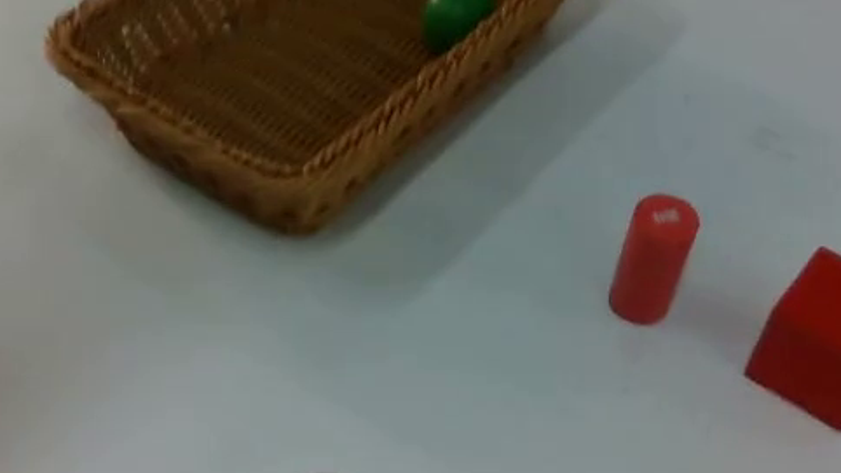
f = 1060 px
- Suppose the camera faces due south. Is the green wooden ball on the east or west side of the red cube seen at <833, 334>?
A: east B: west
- A: east
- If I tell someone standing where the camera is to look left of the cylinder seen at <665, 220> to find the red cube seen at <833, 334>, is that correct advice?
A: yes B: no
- B: no
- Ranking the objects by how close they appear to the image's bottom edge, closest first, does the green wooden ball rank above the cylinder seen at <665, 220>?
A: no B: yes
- A: no
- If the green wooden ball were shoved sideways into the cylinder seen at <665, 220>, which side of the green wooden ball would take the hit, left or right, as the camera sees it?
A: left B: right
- B: right
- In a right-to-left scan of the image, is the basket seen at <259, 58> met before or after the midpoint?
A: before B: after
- B: after
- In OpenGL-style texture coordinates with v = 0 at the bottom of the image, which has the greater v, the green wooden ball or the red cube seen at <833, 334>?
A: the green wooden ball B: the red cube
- A: the green wooden ball
